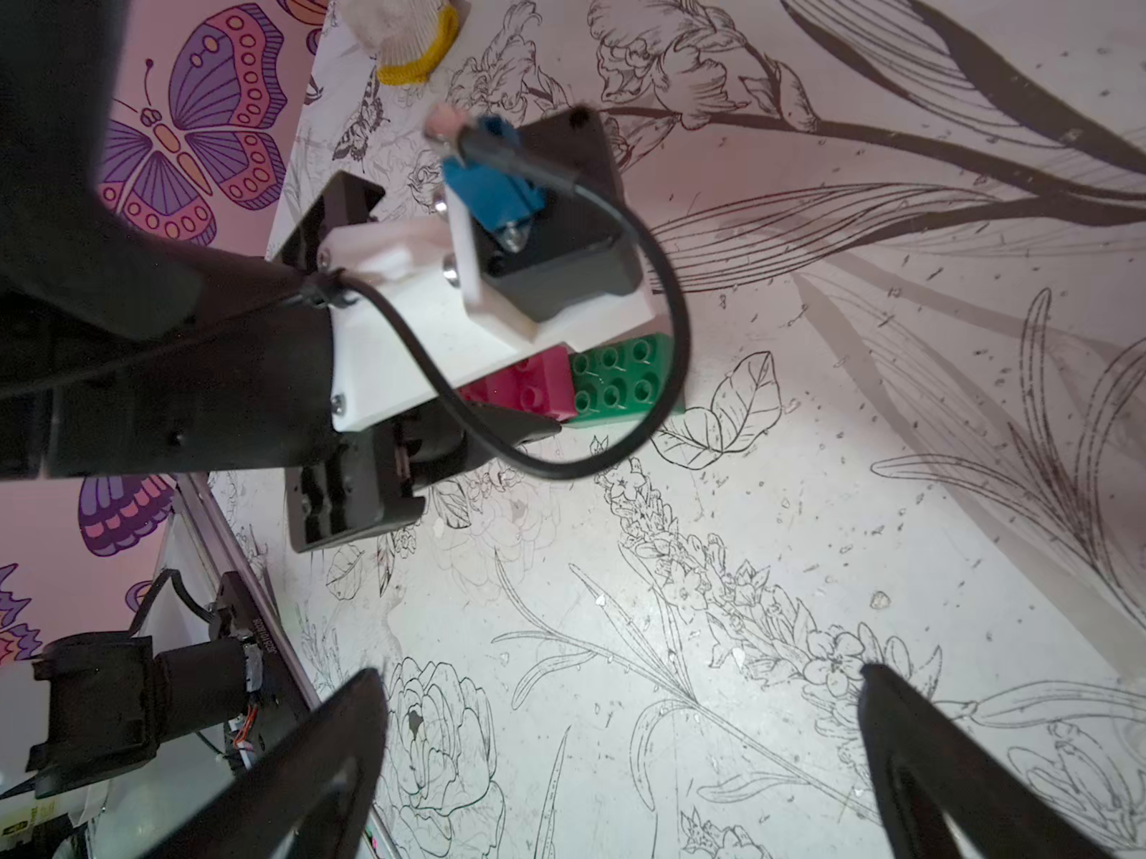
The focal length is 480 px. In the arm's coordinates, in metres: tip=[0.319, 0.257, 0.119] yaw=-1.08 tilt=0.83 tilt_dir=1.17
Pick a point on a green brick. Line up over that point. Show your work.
Green brick: pixel (620, 374)
Where the gripper would land: (786, 600)
Gap right in the picture ≈ -0.062 m
Gap up in the picture ≈ 0.086 m
Picture right, in the arm's axes = (cos(yaw), sin(yaw)) = (cos(-1.08), sin(-1.08)) = (0.471, -0.882)
Picture up, in the arm's axes = (-sin(yaw), cos(yaw)) = (0.882, 0.471)
Move = gap right × picture right + gap up × picture up = -0.062 × (0.471, -0.882) + 0.086 × (0.882, 0.471) = (0.047, 0.095) m
New position = tip + move = (0.319, 0.257) + (0.047, 0.095) = (0.366, 0.352) m
Distance to move = √(0.047² + 0.095²) = 0.106 m
Lined up before the move (within 0.02 m)? 0.106 ≥ 0.02, so no
